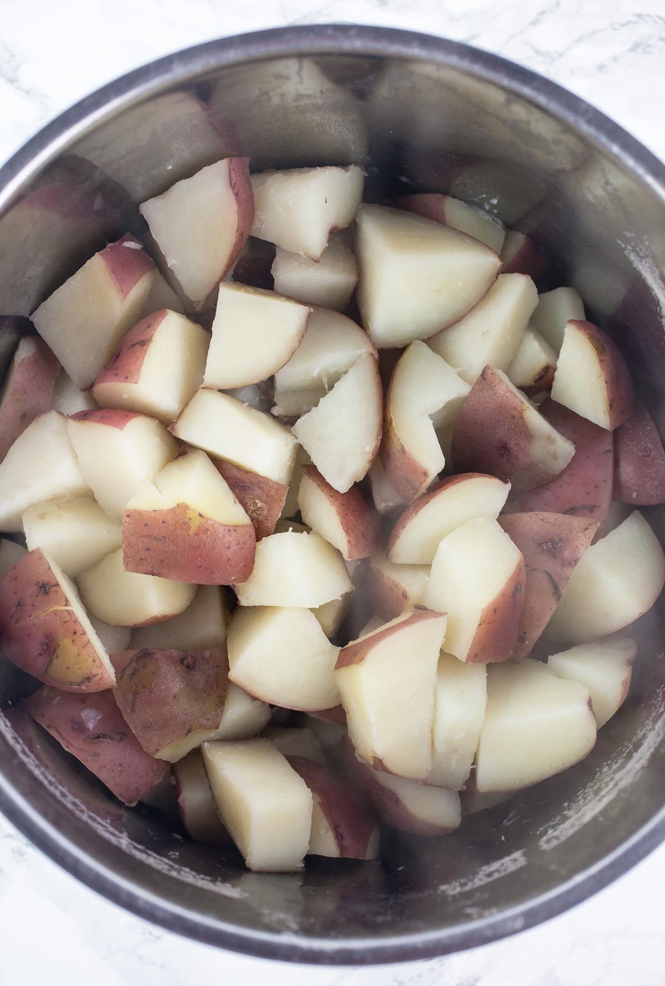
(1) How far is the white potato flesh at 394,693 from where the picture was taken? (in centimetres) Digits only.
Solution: 33.7
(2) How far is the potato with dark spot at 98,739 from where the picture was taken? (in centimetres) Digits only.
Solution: 34.6
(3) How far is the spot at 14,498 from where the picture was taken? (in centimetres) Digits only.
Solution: 35.1
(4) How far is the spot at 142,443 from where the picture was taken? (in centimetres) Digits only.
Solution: 34.2
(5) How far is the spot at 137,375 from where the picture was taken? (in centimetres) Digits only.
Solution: 33.9
